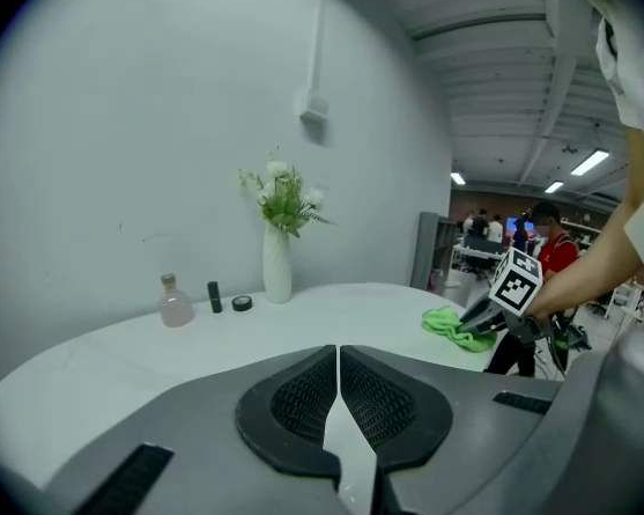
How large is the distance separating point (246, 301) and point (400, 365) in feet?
1.32

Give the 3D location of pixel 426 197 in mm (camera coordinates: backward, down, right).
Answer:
(-1225, -488, 827)

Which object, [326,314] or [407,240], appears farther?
[407,240]

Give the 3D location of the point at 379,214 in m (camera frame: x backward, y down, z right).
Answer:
(-0.853, -0.221, 0.294)

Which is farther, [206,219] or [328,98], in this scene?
[328,98]

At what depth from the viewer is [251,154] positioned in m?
0.43

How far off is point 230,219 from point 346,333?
0.40 meters

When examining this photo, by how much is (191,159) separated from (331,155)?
0.45 meters

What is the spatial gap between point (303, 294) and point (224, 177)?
0.38 meters

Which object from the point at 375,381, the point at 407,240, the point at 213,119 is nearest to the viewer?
the point at 375,381

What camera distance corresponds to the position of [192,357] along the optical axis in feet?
0.79

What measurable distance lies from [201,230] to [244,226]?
0.11 m

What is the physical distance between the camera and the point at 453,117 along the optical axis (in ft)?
5.65

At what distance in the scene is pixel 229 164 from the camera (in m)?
0.40

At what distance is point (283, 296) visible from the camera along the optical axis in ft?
1.44

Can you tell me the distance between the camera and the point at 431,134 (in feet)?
3.77

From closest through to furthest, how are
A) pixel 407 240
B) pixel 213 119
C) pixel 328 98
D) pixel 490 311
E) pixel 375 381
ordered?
pixel 375 381 < pixel 490 311 < pixel 213 119 < pixel 328 98 < pixel 407 240

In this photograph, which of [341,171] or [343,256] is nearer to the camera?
[341,171]

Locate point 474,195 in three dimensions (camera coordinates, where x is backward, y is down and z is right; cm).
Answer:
(-393.6, -188.1, 445.5)

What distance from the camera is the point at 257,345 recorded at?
11.40 inches

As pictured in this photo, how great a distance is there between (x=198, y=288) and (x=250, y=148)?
0.40m

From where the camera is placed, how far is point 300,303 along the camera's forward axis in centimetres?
44.3

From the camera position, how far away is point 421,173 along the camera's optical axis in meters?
1.10
